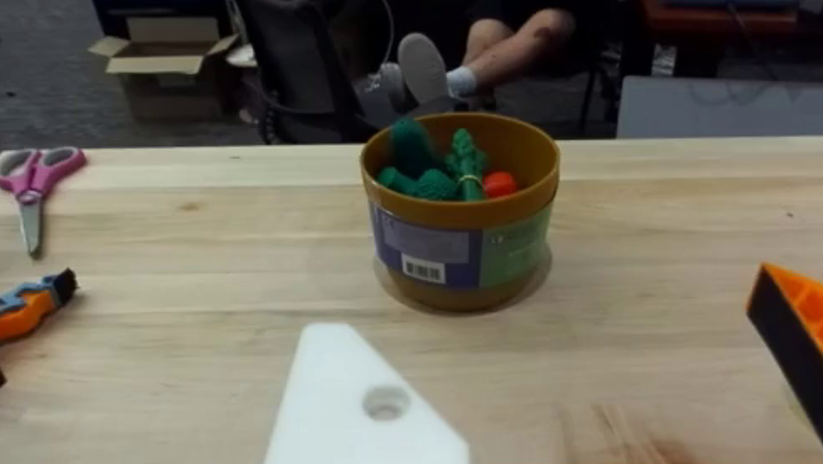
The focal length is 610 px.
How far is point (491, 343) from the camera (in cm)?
41.8
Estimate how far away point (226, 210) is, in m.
0.563
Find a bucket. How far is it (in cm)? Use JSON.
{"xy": [459, 248], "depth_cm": 39.6}
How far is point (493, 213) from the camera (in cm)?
38.1
